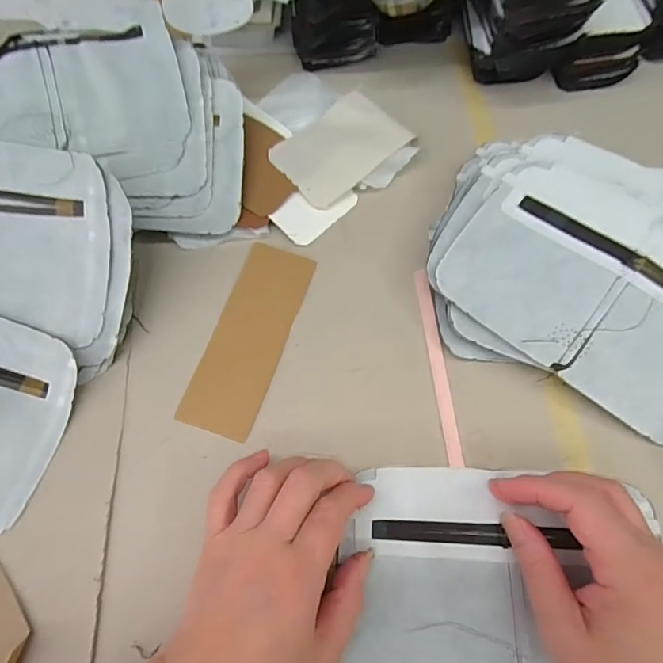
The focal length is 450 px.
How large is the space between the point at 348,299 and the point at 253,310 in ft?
0.232

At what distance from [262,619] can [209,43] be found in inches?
18.40

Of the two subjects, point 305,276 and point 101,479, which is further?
point 305,276

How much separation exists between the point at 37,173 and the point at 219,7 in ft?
0.598

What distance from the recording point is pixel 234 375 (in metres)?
0.306

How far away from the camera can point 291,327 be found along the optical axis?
32.4 centimetres

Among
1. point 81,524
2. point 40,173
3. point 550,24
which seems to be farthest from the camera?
point 550,24

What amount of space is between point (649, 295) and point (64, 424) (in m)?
0.393

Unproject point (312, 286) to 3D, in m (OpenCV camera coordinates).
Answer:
(-0.015, -0.034, 0.340)

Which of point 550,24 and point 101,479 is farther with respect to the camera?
point 550,24

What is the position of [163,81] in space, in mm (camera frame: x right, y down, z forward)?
(-126, -188, 340)

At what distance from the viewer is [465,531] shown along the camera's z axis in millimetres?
274

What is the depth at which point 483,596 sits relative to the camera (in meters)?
0.261

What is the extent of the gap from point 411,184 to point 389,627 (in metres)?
0.316

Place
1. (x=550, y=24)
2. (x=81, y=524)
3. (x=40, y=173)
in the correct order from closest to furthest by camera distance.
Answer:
(x=81, y=524) < (x=40, y=173) < (x=550, y=24)

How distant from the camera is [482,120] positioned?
1.328 ft

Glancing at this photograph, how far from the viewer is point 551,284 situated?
0.312 meters

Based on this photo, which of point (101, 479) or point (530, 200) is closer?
point (101, 479)

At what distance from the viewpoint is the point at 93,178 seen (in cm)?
28.6

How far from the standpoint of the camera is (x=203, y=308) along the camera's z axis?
0.326 metres

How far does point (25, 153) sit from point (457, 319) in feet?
1.016

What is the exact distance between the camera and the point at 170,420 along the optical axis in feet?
0.970

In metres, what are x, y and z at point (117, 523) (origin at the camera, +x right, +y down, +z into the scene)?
(-0.131, 0.117, 0.266)
